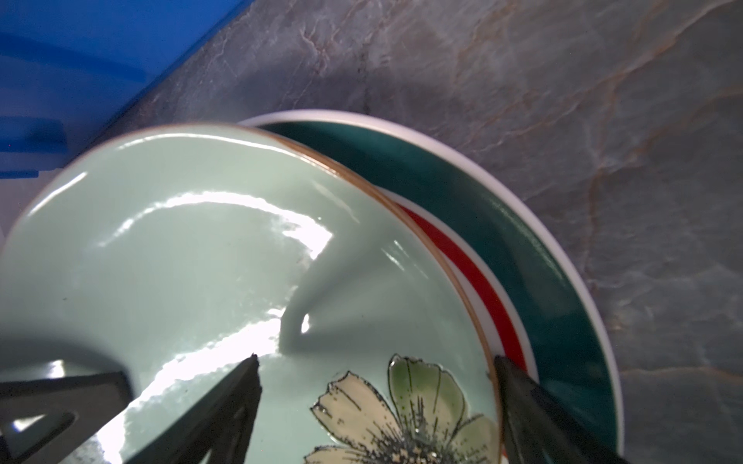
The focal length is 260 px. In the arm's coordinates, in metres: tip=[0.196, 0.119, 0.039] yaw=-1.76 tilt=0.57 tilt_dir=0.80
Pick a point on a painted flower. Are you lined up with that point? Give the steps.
Painted flower: pixel (429, 432)
Where the gripper would land: (373, 371)
Offset right in the picture ≈ 0.020 m
Offset up in the picture ≈ -0.016 m
Picture right, in the arm's axes = (cos(yaw), sin(yaw)) = (cos(-1.76), sin(-1.76)) = (-0.188, -0.982)
Picture up, in the arm's axes = (-sin(yaw), cos(yaw)) = (0.982, -0.188)
Move = offset right × picture right + offset up × picture up = 0.020 × (-0.188, -0.982) + (-0.016) × (0.982, -0.188) = (-0.019, -0.017) m
New position = tip + move = (0.196, 0.119) + (-0.019, -0.017) = (0.177, 0.102) m
Length of the move = √((-0.019)² + (-0.017)²) = 0.025 m
Lined up (within 0.02 m)? 0.025 ≥ 0.02, so no
